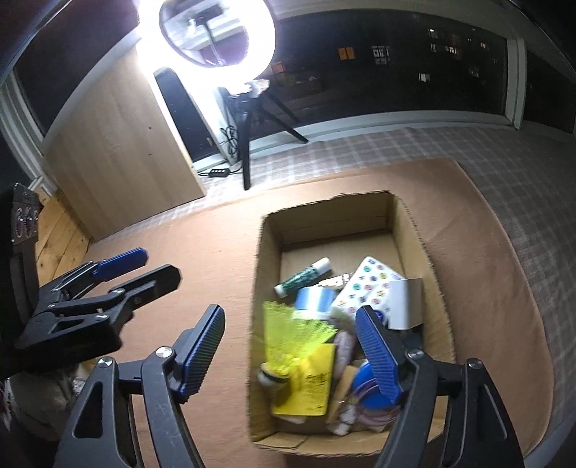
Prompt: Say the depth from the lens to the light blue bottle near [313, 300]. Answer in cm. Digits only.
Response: 22.8

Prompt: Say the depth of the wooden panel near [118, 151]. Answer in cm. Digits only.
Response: 38.5

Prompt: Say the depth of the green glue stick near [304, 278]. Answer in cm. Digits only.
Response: 25.8

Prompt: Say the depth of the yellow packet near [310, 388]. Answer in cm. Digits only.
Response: 17.3

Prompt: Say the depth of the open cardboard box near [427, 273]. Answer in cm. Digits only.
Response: 18.0

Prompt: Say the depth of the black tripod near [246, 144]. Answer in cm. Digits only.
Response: 39.9

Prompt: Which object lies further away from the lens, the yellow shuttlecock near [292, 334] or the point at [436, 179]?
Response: point at [436, 179]

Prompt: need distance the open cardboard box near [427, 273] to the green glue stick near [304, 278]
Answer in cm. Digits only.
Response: 13.7

